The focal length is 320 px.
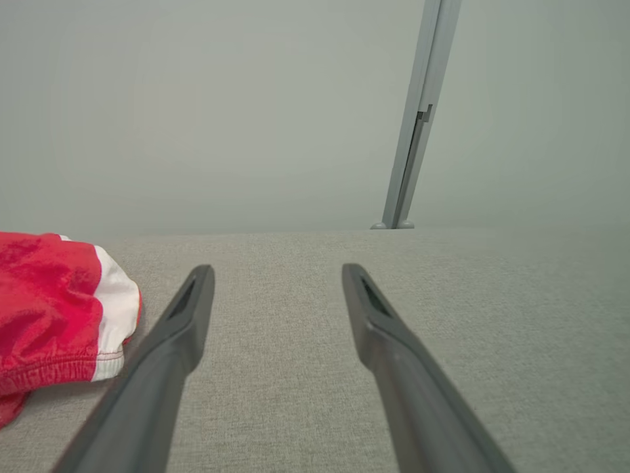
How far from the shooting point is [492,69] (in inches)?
26.40

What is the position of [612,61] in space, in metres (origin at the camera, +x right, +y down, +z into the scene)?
(0.620, -0.365, 0.695)

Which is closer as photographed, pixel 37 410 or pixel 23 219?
pixel 37 410

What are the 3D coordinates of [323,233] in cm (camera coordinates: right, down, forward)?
(1.2, -0.3, 44.3)

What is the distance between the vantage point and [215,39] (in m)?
0.554

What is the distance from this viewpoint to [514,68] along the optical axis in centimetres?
67.6

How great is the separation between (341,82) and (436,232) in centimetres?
35.2

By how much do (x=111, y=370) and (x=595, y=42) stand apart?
38.33 inches

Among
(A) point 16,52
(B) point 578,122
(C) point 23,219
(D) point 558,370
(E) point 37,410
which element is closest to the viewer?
(E) point 37,410

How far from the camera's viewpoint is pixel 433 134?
2.354 feet

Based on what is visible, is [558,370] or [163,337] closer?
[163,337]

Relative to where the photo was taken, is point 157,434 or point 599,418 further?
point 599,418

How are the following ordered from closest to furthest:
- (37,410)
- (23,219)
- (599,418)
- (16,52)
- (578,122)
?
1. (37,410)
2. (599,418)
3. (16,52)
4. (23,219)
5. (578,122)

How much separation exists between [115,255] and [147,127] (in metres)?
0.341

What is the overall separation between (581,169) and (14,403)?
1081 millimetres

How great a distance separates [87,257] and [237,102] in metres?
0.460

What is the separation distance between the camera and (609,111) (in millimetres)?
748

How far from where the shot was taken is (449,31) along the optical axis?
2.057ft

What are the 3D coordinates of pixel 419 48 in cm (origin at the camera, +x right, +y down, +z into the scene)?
(19.5, -35.3, 62.7)

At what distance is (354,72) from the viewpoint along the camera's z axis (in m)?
0.623

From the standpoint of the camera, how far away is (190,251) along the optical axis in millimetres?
379

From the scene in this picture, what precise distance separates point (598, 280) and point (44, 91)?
88.9 cm

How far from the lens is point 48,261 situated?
0.214 meters
